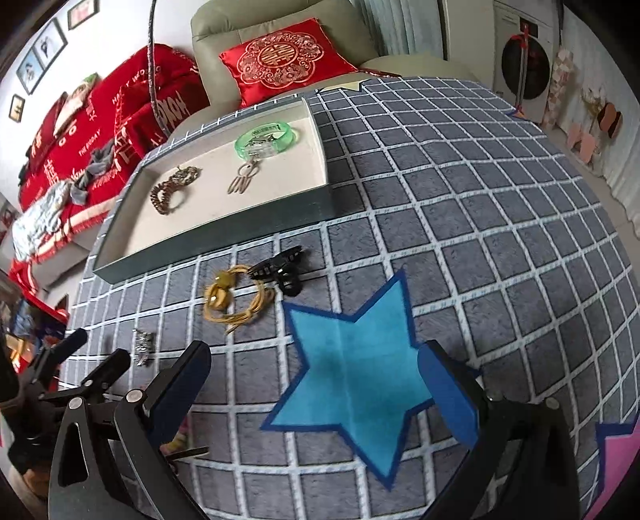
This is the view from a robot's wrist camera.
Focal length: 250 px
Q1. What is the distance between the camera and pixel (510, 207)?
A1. 16.0 centimeters

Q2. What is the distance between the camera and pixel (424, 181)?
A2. 19.4 centimeters

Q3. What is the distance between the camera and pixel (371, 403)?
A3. 12.5 centimeters

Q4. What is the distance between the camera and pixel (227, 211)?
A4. 22.8 centimeters

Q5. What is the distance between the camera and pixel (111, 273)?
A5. 21.3 centimeters

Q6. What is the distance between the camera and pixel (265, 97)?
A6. 64.0 centimeters

